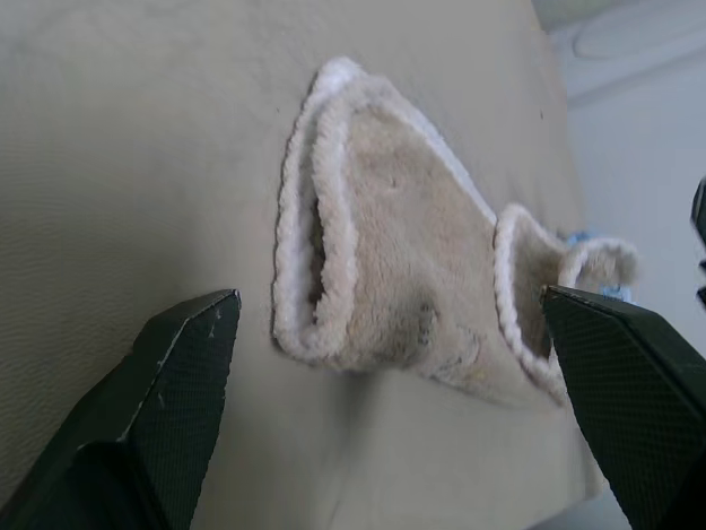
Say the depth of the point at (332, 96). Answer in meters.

0.125 m

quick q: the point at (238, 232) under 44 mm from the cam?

no

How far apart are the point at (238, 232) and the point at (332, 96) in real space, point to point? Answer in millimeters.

50 mm

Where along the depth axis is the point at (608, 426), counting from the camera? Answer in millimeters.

76 mm

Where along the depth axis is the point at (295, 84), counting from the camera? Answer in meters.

0.129 m

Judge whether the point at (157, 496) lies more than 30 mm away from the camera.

yes

